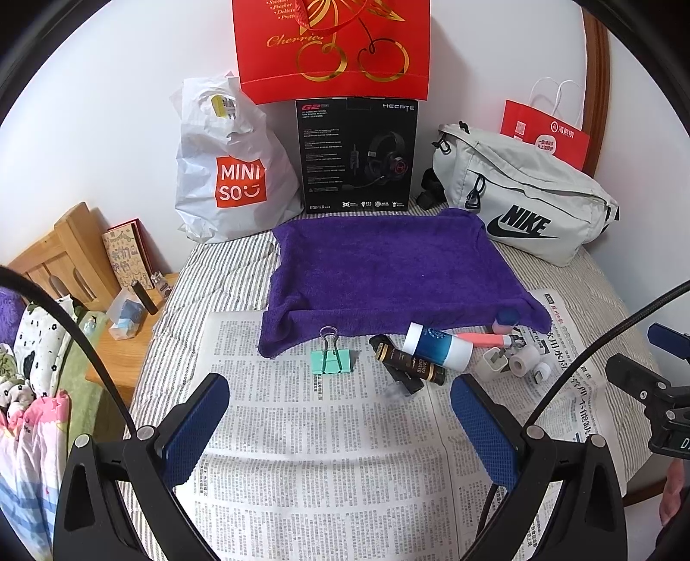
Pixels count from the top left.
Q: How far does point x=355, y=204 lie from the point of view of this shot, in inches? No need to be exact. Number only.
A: 20
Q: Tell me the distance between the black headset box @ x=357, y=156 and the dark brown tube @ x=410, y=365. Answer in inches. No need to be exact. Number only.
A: 14
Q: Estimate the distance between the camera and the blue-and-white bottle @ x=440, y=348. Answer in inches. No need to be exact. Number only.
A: 10
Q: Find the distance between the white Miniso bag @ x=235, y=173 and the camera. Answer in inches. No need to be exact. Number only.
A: 14
